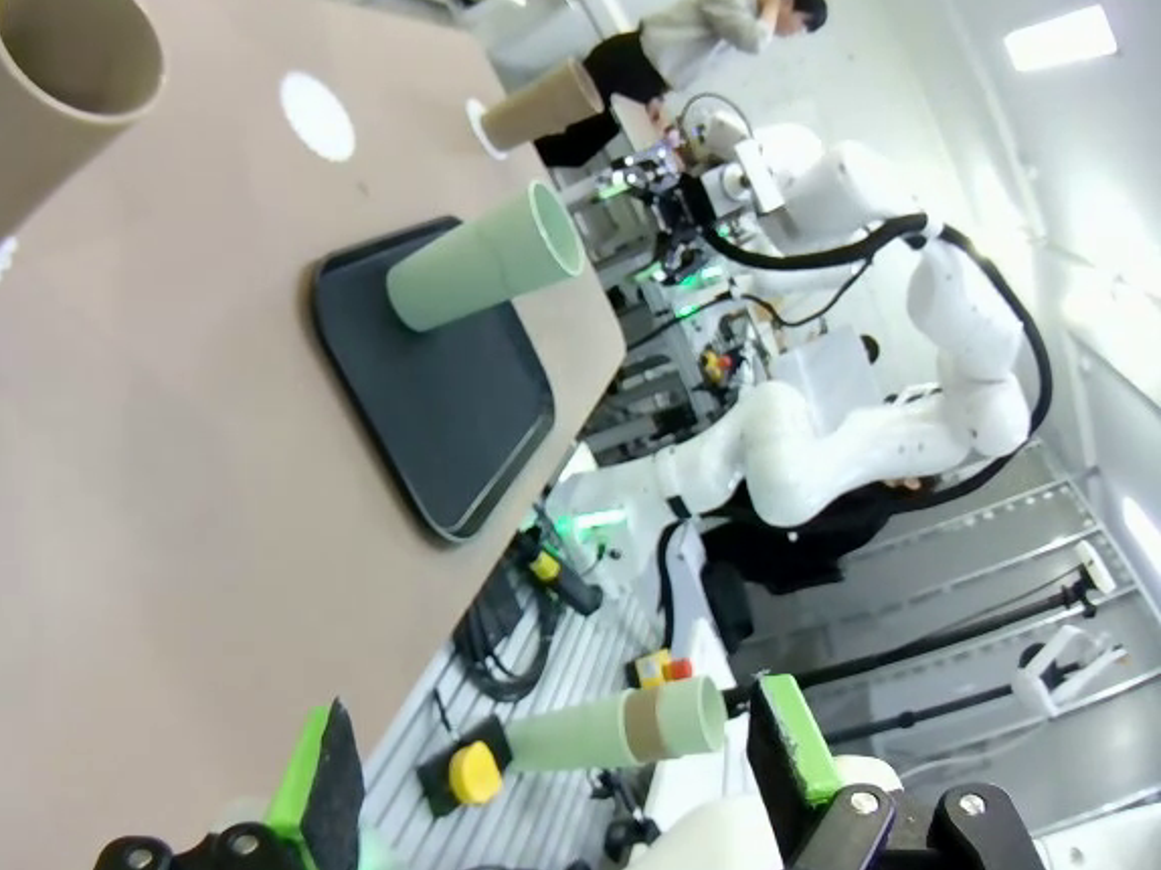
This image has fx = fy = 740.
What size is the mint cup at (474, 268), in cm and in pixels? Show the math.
True size ≈ 17.5 cm
Endpoints: (394, 309), (572, 220)
Size in the image = sqrt((572 - 394)^2 + (309 - 220)^2) = 199 px
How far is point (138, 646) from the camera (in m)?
0.336
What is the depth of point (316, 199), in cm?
58.9
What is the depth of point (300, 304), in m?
0.533
